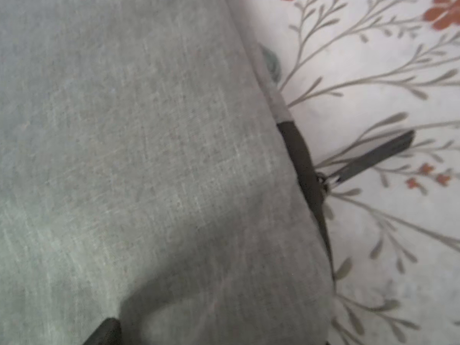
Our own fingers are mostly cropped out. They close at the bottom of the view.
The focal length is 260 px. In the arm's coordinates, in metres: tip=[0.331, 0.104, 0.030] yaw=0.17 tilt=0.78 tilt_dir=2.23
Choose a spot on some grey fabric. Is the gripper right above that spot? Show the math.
Grey fabric: at (69, 180)
Going straight down, the gripper lands at: (225, 323)
Gap right in the picture ≈ -0.050 m
Gap up in the picture ≈ 0.055 m
Picture right, in the arm's axes = (cos(yaw), sin(yaw)) = (cos(0.17), sin(0.17)) = (0.986, 0.169)
Picture up, in the arm's axes = (-sin(yaw), cos(yaw)) = (-0.169, 0.986)
Move = gap right × picture right + gap up × picture up = -0.050 × (0.986, 0.169) + 0.055 × (-0.169, 0.986) = (-0.059, 0.046) m
Target = tip + move = (0.331, 0.104) + (-0.059, 0.046) = (0.272, 0.150) m
Length of the move = √((-0.059)² + 0.046²) = 0.075 m
Lined up (within 0.02 m)? 0.075 ≥ 0.02, so no
